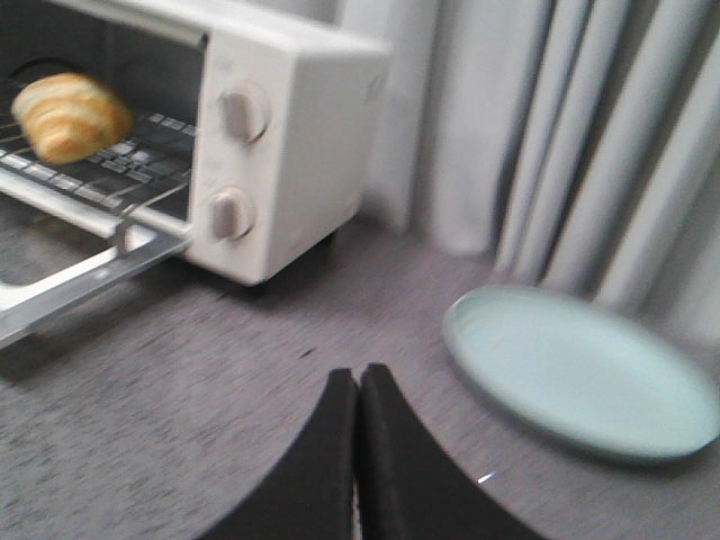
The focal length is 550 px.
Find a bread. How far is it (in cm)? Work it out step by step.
Pixel: (71, 117)
Endpoints: (25, 135), (115, 94)
Size in pixels = sqrt((115 - 25)^2 + (135 - 94)^2) = 99 px
True size: about 7.4 cm
Depth = focal length * true size / size in pixels = 550 * 7.4 / 99 = 41.1 cm
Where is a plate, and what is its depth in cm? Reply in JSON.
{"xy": [578, 370], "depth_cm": 46.5}
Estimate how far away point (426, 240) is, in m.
0.685
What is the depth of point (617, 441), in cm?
38.3
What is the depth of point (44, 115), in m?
0.415
